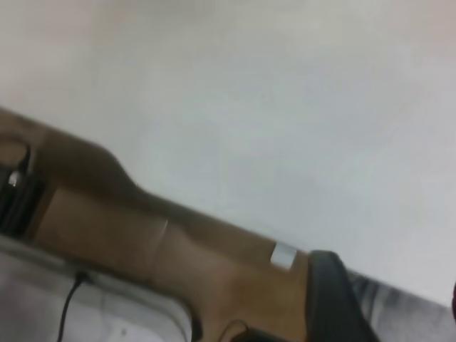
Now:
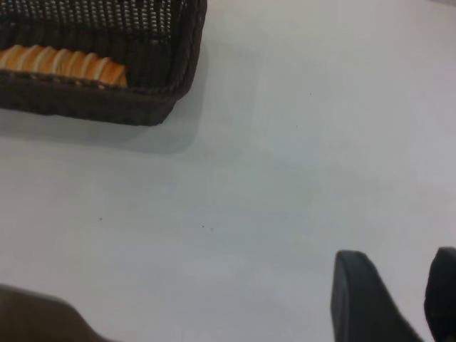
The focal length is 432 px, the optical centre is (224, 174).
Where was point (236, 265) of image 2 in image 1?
[282, 141]
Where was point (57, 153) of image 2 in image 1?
out of view
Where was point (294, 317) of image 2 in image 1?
[335, 201]
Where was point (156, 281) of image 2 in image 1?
[198, 148]
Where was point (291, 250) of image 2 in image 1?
[345, 132]
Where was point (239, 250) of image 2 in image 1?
[287, 126]
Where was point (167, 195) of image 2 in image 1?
[217, 55]
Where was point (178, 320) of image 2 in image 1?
[217, 189]
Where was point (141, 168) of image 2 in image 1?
[191, 19]
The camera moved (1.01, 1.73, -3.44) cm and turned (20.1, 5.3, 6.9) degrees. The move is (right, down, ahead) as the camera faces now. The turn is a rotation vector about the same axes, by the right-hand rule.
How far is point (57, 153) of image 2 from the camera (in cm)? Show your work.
Same point in image 1: out of view, so can't triangulate
Depth ≈ 49.3 cm
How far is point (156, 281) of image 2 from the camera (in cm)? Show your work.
Same point in image 1: (198, 148)
Lens distortion: small
With the camera's turn undone = (198, 148) rotated by (-20.1, -5.3, -6.9) degrees = (162, 310)
Parallax in y = 310 - 281 = 29 px
Pixels from centre = 310 - 174 = 136 px
Depth = (focal length * move down - pixels from centre * move ahead) / parallax = (432 * 1.73 - 136 * (-3.44)) / 29 = (747.36 - (-467.84)) / 29 = 1215.2 / 29 = 41.9 cm
